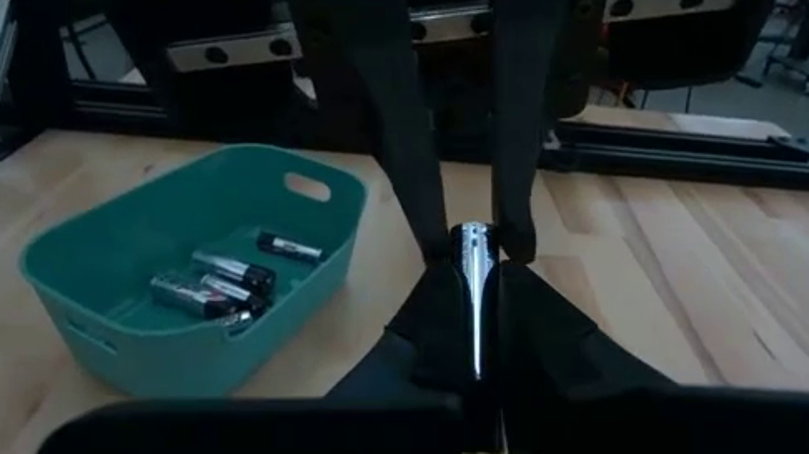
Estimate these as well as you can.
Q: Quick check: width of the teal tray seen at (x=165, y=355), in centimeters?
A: 15.2 cm
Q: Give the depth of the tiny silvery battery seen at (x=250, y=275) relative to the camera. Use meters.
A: 0.299 m
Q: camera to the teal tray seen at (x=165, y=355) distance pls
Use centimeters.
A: 20.5 cm
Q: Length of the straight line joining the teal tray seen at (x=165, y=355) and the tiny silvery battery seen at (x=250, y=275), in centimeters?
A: 9.5 cm
